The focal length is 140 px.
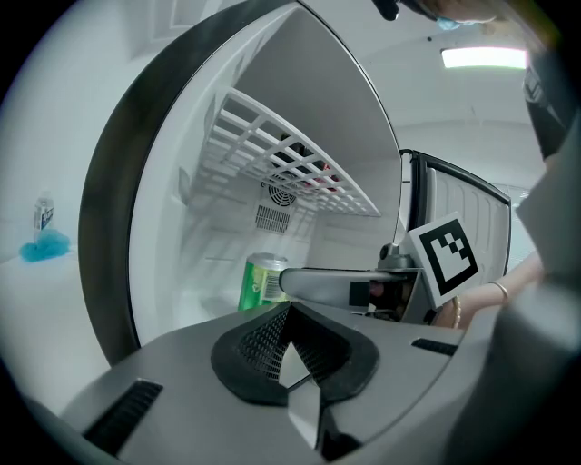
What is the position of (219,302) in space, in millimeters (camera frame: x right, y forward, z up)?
(-146, 249, -144)

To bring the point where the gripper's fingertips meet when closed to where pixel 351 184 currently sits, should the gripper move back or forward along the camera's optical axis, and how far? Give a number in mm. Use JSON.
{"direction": "forward", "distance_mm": 69}

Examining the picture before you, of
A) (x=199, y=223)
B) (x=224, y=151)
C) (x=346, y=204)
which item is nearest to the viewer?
(x=224, y=151)

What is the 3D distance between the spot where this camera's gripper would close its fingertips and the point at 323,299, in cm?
2.1

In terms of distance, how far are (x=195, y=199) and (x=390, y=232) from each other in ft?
1.298

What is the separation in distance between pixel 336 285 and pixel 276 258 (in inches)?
3.49

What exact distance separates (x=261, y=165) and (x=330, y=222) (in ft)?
0.871

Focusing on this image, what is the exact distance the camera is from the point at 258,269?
0.156 m

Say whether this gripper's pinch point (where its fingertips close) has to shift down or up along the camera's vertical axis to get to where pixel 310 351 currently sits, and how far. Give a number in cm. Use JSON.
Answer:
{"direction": "down", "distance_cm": 3.0}

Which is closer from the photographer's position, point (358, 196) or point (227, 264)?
point (358, 196)

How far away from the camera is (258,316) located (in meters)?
0.080

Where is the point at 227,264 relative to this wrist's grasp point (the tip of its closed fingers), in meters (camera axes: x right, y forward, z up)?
(-0.131, 0.144, -0.008)

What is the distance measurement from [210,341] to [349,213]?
37.0 cm

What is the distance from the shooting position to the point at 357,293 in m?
0.095

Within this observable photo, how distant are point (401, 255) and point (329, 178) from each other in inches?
5.37

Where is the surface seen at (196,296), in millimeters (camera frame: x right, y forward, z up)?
(-177, 218, -120)

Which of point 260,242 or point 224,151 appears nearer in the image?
point 224,151

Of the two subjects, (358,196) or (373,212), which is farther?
(373,212)

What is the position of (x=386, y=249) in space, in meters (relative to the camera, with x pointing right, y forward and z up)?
(0.114, 0.142, -0.019)

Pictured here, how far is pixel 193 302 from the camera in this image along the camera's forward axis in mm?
215

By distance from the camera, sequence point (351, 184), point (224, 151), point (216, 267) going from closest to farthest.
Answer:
point (224, 151), point (351, 184), point (216, 267)

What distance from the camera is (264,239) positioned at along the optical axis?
0.300 m

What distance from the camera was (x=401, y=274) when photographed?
0.089 m

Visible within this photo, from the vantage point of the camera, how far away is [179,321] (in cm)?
19.5

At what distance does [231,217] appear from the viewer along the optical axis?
24.7 cm

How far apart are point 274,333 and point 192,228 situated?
21.0cm

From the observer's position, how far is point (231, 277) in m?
0.262
